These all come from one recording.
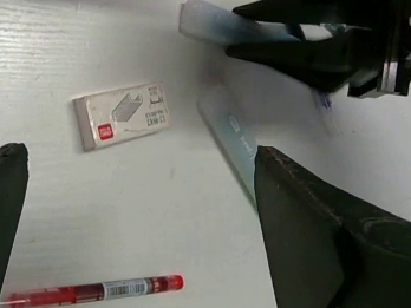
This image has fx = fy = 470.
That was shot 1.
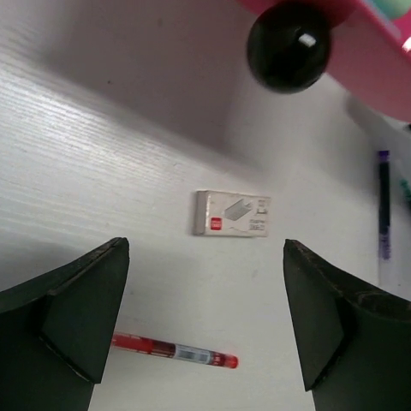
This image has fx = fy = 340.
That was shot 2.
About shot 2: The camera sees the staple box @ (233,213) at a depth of 23 cm.
